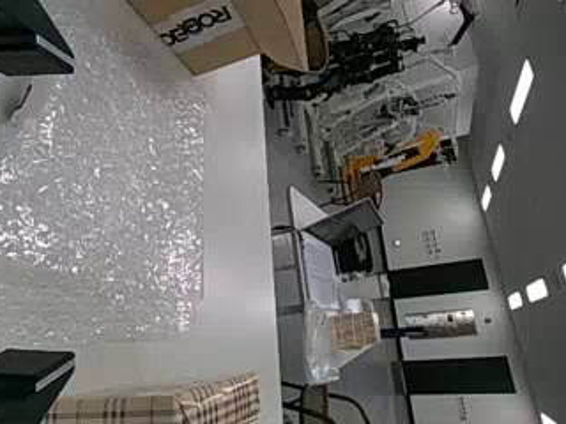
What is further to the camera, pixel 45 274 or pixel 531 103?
pixel 531 103

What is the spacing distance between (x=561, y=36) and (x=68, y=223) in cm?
518.4

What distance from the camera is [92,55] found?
304mm

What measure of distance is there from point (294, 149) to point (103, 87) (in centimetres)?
389.4

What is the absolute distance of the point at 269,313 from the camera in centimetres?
60.5

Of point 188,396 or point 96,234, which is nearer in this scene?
point 188,396

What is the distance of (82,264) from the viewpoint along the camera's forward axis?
0.844 ft

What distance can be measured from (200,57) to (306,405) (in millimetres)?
1679

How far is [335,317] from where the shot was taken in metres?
1.31

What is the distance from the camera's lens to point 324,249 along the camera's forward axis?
4.743ft

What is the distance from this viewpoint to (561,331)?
19.593 feet

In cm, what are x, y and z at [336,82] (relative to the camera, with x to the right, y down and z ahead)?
(46.9, -114.9, 341.7)

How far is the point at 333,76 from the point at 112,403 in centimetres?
347.9

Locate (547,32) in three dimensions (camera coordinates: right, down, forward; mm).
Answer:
(2882, -1968, 4353)

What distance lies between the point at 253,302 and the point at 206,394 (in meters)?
0.35

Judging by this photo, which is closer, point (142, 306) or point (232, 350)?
point (142, 306)

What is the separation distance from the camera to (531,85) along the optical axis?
5133mm

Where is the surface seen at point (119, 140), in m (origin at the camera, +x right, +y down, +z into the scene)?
(-0.137, -0.060, 0.313)

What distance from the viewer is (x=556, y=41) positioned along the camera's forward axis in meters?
4.22

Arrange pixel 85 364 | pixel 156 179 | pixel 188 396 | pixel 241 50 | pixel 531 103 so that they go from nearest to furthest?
pixel 188 396 → pixel 85 364 → pixel 156 179 → pixel 241 50 → pixel 531 103

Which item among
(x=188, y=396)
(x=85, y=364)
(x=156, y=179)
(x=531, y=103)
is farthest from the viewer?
(x=531, y=103)

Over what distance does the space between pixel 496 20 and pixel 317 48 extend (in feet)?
15.99

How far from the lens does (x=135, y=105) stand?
0.34 m
